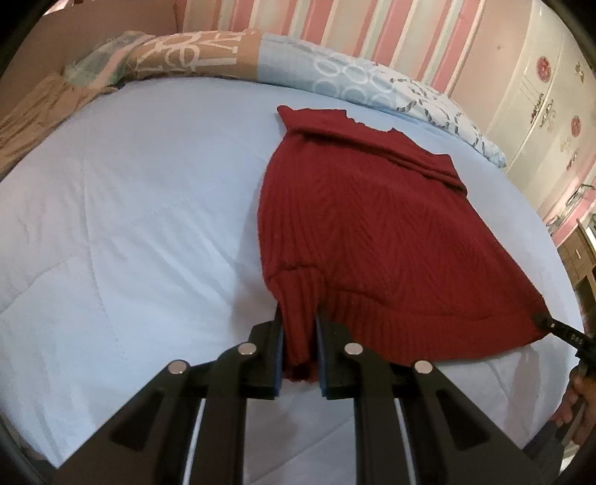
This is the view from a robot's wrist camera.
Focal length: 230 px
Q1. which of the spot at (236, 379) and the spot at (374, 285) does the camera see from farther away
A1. spot at (374, 285)

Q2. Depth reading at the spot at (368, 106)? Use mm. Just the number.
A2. 670

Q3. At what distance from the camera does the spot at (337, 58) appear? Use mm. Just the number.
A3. 605

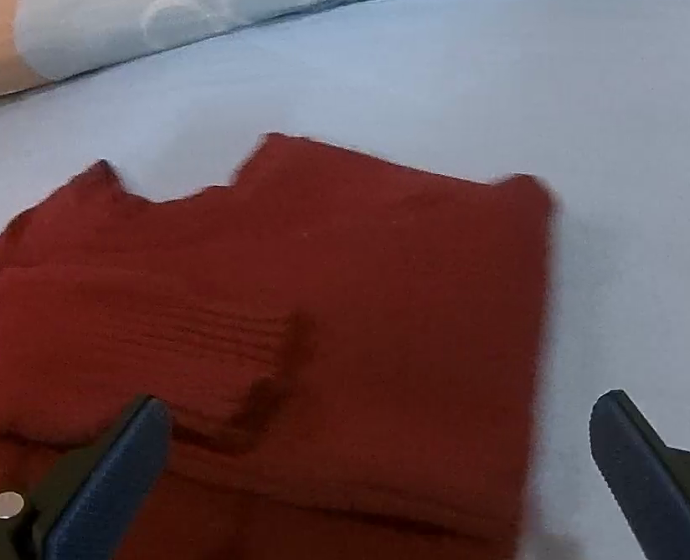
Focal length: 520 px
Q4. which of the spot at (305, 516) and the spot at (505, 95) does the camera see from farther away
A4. spot at (505, 95)

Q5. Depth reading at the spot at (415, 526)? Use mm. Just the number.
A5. 162

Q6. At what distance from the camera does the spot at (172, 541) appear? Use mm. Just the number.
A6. 179

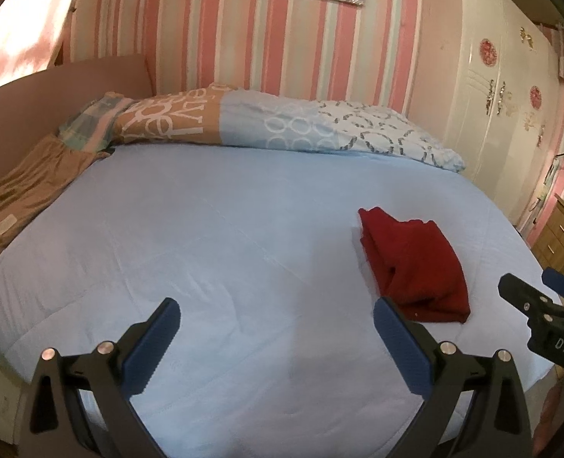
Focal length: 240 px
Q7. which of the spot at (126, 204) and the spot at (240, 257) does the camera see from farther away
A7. spot at (126, 204)

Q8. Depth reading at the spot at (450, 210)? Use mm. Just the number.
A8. 691

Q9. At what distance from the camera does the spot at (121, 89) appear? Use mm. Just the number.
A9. 1155

